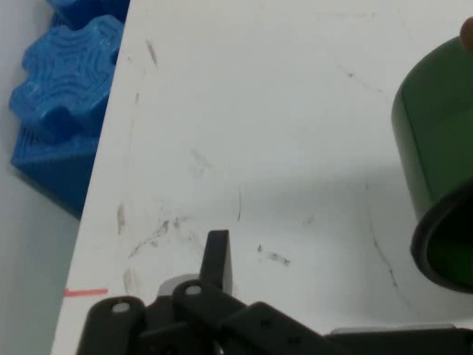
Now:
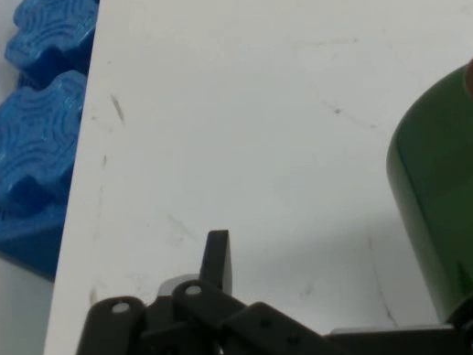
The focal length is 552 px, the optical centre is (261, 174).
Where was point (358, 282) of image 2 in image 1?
[352, 217]
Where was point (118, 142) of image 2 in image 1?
[150, 83]
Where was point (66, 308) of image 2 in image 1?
[95, 219]
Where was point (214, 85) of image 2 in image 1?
[242, 42]
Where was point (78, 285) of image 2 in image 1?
[107, 200]
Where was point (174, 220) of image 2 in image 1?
[197, 155]
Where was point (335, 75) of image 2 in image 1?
[352, 44]
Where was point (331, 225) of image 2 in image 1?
[334, 170]
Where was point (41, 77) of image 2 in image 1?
[77, 18]
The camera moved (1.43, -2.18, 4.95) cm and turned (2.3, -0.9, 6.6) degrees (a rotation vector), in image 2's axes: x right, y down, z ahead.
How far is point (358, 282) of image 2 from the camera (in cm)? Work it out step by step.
Match in image 1: (352, 217)
Lens distortion: small
Corrected for the turn = (352, 217) rotated by (-2.3, 0.9, -6.6) degrees = (367, 228)
Shift in y = 228 - 282 = -54 px
Pixels from centre = 228 - 174 = 54 px
Depth = (focal length * move down - pixels from centre * move ahead) / shift = (552 * (-2.18) - 54 * 4.95) / (-54) = (-1203.36 - 267.3) / (-54) = -1470.66 / (-54) = 27.2 cm
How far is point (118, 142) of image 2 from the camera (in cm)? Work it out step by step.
Match in image 1: (150, 83)
Lens distortion: small
Corrected for the turn = (150, 83) rotated by (-2.3, 0.9, -6.6) degrees = (151, 119)
Shift in x = 151 - 118 = 33 px
Pixels from centre = 151 - 261 = -110 px
Depth = (focal length * move right - pixels from centre * move ahead) / shift = (552 * 1.43 - (-110) * 4.95) / 33 = (789.36 - (-544.5)) / 33 = 1333.86 / 33 = 40.4 cm
